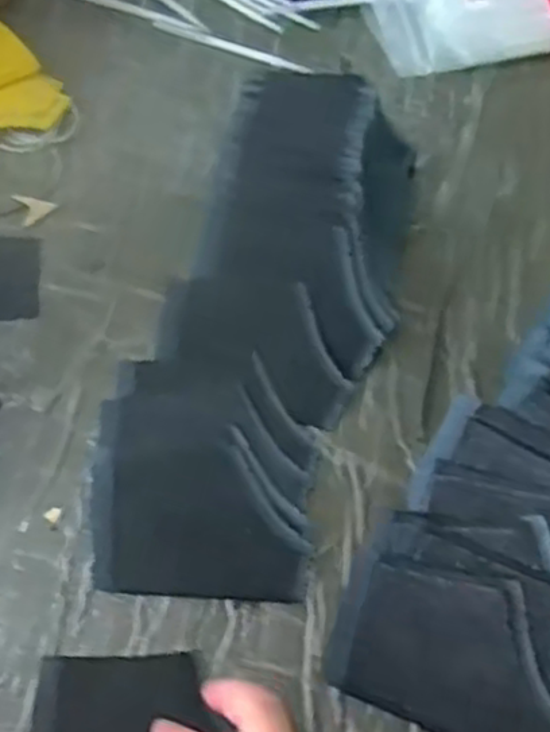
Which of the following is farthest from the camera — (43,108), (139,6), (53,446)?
(139,6)

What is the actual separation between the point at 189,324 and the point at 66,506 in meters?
0.119

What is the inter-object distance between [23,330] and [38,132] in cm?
14.0

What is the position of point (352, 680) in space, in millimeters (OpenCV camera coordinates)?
(34, 144, 407)

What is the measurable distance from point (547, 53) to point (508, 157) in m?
0.089

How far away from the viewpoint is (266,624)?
0.417 meters

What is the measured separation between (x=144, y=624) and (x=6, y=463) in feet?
0.363

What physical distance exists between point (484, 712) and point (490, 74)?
1.288ft

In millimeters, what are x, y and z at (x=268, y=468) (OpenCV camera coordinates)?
(-4, 52, 450)

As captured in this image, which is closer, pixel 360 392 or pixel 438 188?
pixel 360 392

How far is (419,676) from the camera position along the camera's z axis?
1.340 ft

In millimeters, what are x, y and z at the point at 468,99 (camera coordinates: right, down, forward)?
(121, -170, 581)

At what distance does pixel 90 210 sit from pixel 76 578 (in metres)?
0.220

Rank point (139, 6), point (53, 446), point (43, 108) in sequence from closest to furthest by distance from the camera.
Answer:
point (53, 446), point (43, 108), point (139, 6)

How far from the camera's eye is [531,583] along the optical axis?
41.6cm

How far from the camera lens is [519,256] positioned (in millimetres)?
531

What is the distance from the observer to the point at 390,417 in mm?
476

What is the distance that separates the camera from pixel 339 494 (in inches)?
17.83

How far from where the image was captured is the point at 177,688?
1.296ft

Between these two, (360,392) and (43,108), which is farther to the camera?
(43,108)

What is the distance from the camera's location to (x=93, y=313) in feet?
1.604

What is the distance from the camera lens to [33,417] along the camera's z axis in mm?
456

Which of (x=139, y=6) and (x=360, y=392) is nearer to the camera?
(x=360, y=392)
